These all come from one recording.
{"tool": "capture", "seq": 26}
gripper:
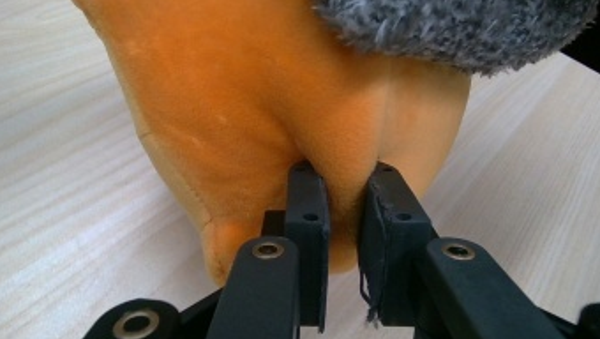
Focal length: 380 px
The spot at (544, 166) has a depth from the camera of twenty-three centimetres.
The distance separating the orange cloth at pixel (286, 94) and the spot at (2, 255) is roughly twelve centimetres.
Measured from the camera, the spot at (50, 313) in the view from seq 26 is thirteen centimetres away.
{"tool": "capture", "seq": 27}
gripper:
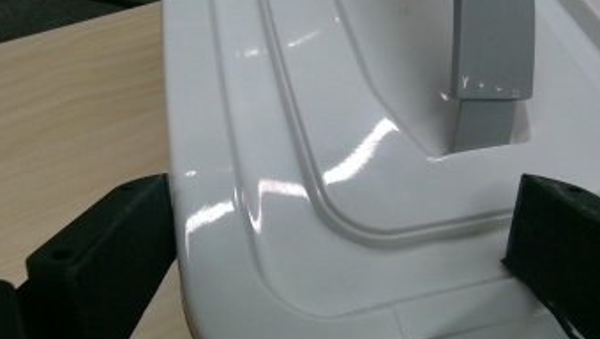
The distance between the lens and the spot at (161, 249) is nine centimetres.
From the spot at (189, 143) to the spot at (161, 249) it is three centimetres.
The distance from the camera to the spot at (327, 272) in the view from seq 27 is ten centimetres.
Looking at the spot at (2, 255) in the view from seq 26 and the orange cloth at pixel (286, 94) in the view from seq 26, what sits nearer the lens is the orange cloth at pixel (286, 94) in the view from seq 26.
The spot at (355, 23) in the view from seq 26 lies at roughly nine centimetres from the camera.
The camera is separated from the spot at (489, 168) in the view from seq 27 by eleven centimetres.
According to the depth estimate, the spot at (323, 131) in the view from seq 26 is nine centimetres from the camera.
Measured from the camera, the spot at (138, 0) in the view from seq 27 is one hundred thirty-two centimetres away.
